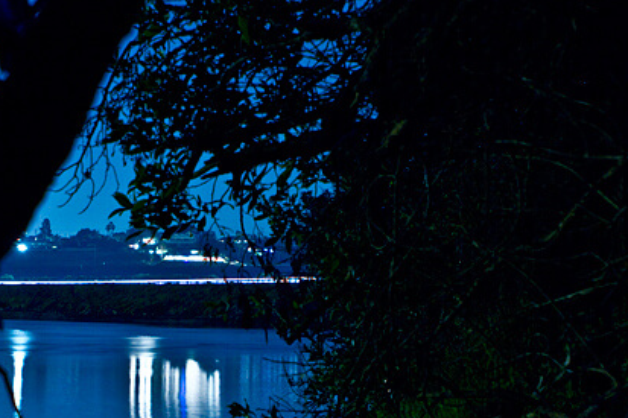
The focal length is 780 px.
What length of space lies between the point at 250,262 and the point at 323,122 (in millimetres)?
1864

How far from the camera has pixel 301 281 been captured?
591 cm

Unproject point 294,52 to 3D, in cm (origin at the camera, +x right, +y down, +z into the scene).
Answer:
(-13, -99, 491)

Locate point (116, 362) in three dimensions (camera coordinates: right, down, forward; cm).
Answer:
(-782, 607, 3011)

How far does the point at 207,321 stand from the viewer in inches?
1778

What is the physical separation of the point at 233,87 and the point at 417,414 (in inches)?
135

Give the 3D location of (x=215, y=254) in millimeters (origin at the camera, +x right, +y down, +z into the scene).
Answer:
(-702, 323, 5444)

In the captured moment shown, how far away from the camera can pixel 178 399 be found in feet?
74.0

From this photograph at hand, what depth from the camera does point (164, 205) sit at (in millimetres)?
4814

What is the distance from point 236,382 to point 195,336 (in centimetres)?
1533

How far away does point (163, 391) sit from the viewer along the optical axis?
78.1 feet

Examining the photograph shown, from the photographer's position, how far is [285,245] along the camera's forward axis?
242 inches

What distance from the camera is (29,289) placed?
5889 centimetres

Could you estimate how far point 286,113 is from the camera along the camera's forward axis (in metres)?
4.93

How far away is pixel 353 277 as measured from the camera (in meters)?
4.49

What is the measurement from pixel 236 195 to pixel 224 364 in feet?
82.5

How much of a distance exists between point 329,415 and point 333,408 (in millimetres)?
212
